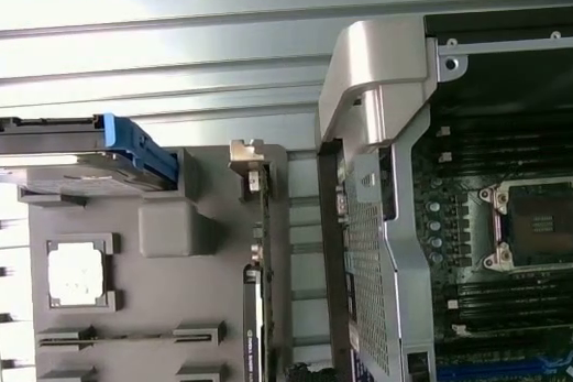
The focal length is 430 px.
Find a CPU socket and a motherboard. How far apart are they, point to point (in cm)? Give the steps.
CPU socket: pixel (543, 219), depth ~ 35.3 cm
Motherboard: pixel (528, 197), depth ~ 35.2 cm
Difference in the image plane ~ 2.2 cm
Depth difference = 35.3 - 35.2 = 0.1 cm
Distance = sqrt(difference in the image plane**2 + depth difference**2) = sqrt(2.2**2 + 0.1**2) = 2.2 cm
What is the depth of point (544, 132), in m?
0.351
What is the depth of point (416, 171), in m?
0.351
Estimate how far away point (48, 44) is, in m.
0.366
